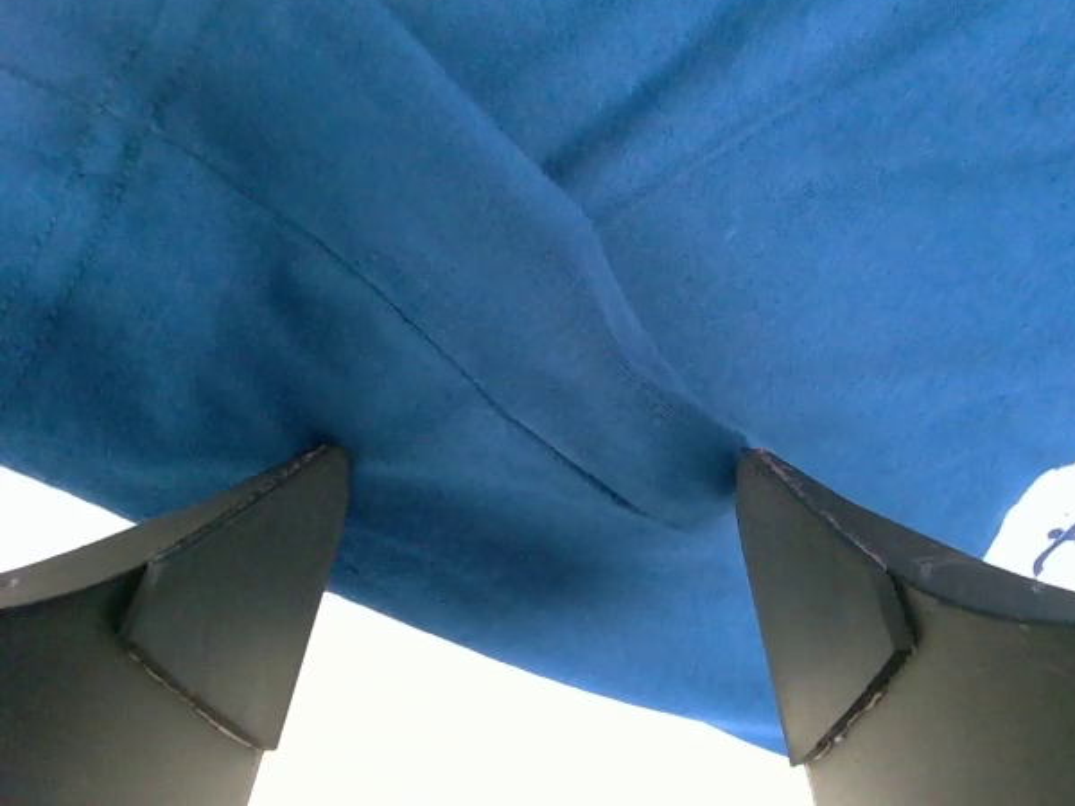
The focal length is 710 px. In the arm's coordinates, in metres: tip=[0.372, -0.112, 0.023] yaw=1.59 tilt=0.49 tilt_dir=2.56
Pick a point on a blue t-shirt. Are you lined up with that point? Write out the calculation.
Blue t-shirt: at (548, 227)
Spot straight below the gripper: (535, 461)
Offset right in the image: about 0.005 m
Offset up in the image: about 0.049 m
Image right, in the arm's axes = (cos(yaw), sin(yaw)) = (cos(1.59), sin(1.59)) = (-0.019, 1.000)
Image up, in the arm's axes = (-sin(yaw), cos(yaw)) = (-1.000, -0.019)
Move = offset right * image right + offset up * image up = 0.005 * (-0.019, 1.000) + 0.049 * (-1.000, -0.019) = (-0.049, 0.004) m
New position = tip + move = (0.372, -0.112) + (-0.049, 0.004) = (0.323, -0.108) m
Length of the move = sqrt((-0.049)^2 + 0.004^2) = 0.049 m
Lined up (within 0.02 m)? 0.049 >= 0.02, so no
